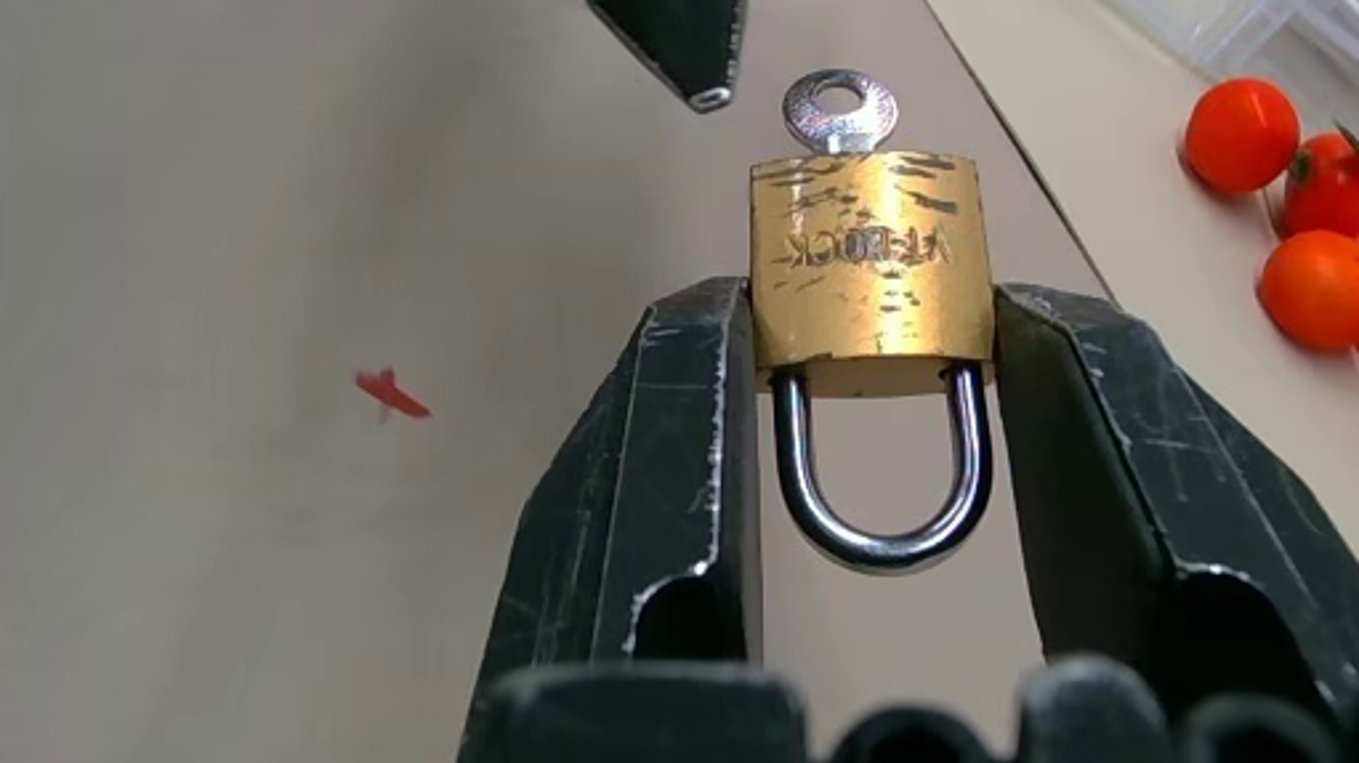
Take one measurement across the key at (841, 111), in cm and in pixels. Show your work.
Physical size ≈ 1.3 cm
Edge pixels: (783, 111), (897, 111)
Apparent size = 897 − 783 = 114 px
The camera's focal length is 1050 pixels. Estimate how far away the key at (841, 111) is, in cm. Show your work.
Distance = focal length × physical size / apparent size = 1050 × 1.3 / 114 = 12.0 cm
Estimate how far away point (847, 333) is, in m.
0.102
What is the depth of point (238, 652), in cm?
17.4
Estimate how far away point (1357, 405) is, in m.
0.360
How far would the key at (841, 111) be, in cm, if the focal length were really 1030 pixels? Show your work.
Distance = focal length × physical size / apparent size = 1030 × 1.3 / 114 = 11.7 cm
